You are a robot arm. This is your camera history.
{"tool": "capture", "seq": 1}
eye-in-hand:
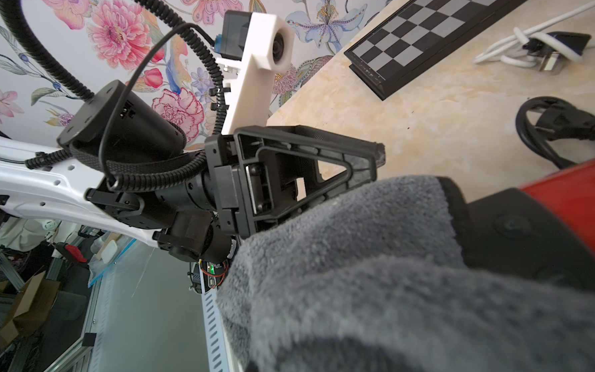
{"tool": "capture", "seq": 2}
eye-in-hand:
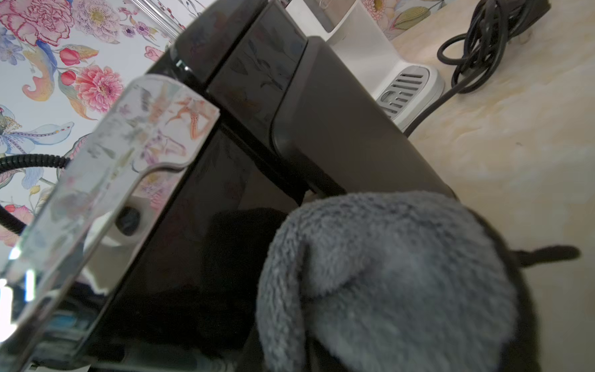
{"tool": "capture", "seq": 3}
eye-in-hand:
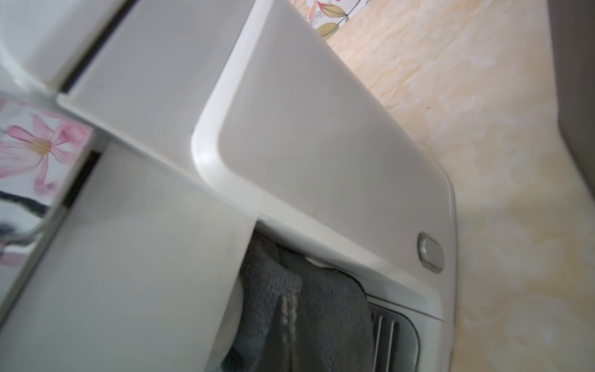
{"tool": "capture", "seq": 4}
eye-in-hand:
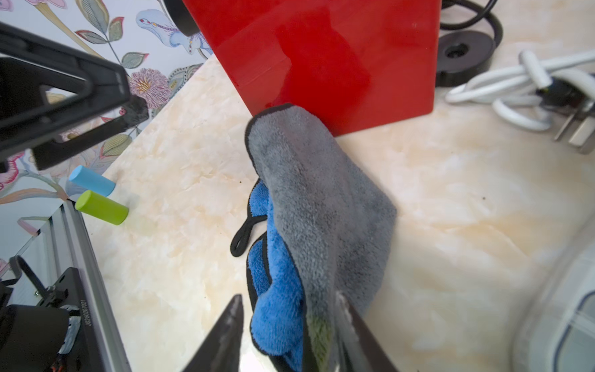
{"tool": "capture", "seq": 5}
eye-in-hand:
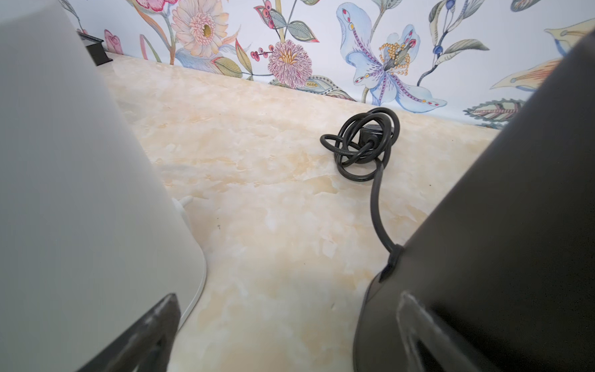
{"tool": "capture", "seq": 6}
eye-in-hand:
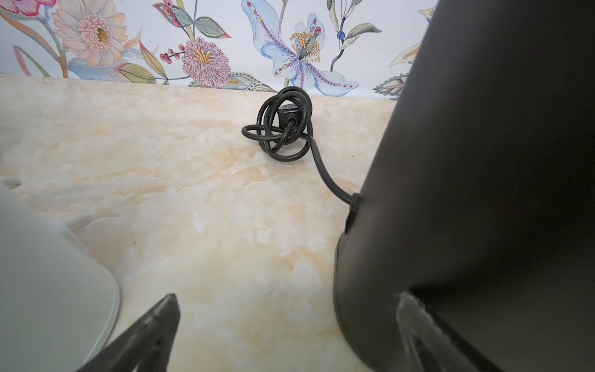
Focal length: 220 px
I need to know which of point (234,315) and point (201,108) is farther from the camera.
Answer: point (201,108)
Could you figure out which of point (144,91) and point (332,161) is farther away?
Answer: point (144,91)
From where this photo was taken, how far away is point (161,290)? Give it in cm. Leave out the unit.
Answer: 17.1
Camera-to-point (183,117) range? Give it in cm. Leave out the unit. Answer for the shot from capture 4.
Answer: 43.2
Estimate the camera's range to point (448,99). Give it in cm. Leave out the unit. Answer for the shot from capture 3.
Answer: 22.7
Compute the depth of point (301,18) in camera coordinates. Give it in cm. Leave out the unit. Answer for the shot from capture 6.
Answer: 37.3
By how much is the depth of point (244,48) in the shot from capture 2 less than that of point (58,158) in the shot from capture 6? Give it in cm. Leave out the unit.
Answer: 15.2
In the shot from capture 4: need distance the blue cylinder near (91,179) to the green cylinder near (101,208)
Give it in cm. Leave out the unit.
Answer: 10.4
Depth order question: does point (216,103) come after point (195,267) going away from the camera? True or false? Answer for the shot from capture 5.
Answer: True
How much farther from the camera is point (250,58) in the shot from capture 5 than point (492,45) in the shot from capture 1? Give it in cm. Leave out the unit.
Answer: 11.5
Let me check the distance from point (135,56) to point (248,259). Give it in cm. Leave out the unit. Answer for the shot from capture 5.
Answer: 58.7
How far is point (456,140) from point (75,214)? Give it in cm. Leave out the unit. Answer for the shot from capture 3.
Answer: 25.5
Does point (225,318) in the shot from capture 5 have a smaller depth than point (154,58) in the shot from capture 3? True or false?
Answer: False
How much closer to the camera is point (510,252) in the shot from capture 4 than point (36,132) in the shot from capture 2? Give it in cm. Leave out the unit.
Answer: 40.4
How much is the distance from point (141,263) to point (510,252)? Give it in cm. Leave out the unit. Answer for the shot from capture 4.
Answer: 37.0
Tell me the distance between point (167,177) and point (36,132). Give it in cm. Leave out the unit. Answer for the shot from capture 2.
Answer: 81.6
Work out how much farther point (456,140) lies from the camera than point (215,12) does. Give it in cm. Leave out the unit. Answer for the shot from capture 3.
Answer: 12.0
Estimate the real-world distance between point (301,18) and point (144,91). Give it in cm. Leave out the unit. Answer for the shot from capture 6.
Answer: 29.6
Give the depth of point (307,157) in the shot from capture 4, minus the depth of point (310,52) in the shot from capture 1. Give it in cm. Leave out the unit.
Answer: -47.6
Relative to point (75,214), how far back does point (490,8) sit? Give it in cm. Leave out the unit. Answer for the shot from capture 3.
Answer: 16.7
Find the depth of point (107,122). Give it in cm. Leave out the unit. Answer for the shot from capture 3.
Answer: 6.1
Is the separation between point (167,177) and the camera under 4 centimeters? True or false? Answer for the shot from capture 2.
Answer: False
